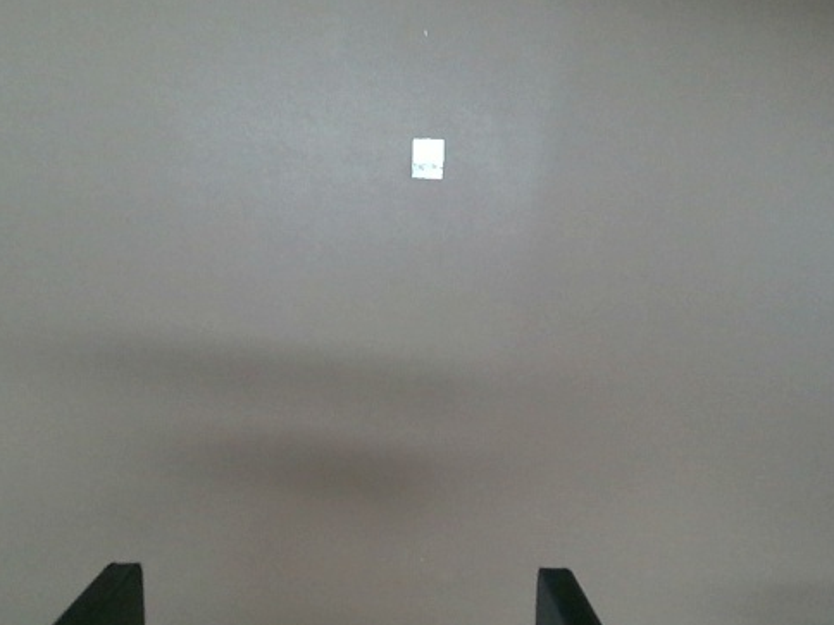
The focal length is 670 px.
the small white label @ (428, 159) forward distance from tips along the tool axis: 373 millimetres
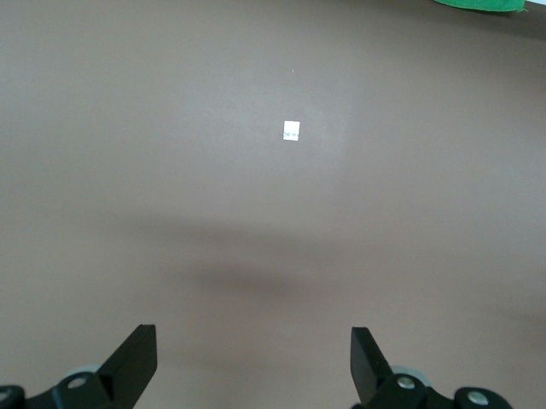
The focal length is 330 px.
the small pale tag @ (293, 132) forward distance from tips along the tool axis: 388 millimetres
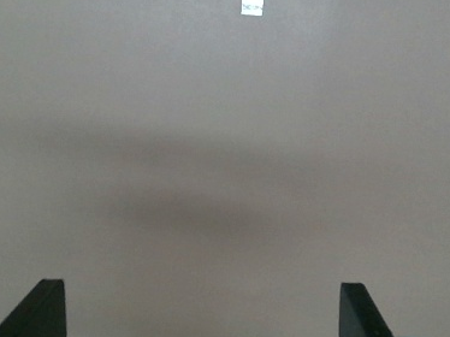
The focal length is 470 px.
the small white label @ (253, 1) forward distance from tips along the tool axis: 384 millimetres
